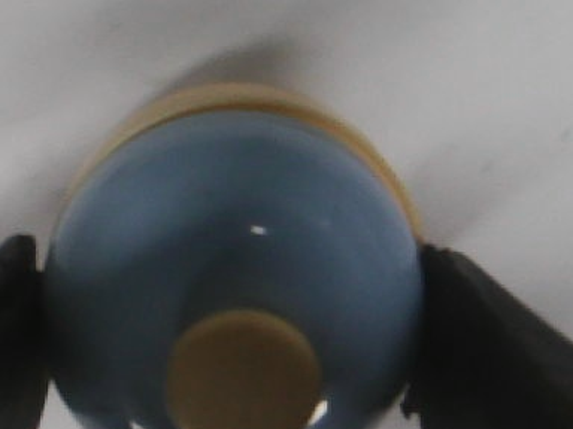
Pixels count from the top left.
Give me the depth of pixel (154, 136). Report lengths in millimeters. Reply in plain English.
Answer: The estimated depth of pixel (154, 136) from the camera is 101 millimeters.
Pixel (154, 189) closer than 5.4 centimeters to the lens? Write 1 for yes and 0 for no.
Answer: 0
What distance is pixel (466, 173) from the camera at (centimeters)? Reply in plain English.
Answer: Pixel (466, 173) appears at a camera distance of 16.8 centimeters.
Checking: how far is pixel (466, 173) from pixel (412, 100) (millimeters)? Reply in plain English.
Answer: In the real scene, pixel (466, 173) and pixel (412, 100) are separated by 21 millimeters, point to point.
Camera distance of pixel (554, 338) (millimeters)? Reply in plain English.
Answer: The z-distance from the camera to pixel (554, 338) is 92 millimeters.
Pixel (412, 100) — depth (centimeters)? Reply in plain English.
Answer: From the lens, pixel (412, 100) is about 16.3 centimeters away.
